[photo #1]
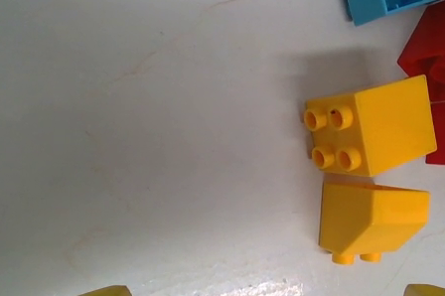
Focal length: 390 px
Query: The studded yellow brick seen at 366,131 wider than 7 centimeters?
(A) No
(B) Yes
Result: A
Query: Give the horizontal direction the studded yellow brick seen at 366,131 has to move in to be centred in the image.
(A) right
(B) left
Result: B
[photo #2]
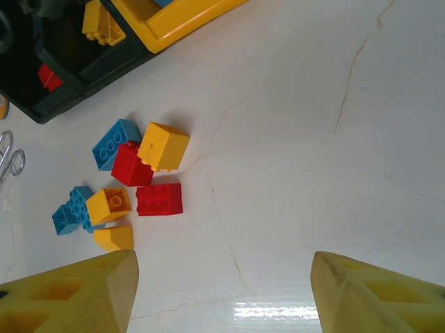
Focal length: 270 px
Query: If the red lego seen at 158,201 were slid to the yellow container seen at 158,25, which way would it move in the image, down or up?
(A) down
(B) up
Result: B
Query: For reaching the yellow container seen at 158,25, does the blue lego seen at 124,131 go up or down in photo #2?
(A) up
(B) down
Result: A
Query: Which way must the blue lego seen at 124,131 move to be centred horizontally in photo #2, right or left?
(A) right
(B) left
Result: A
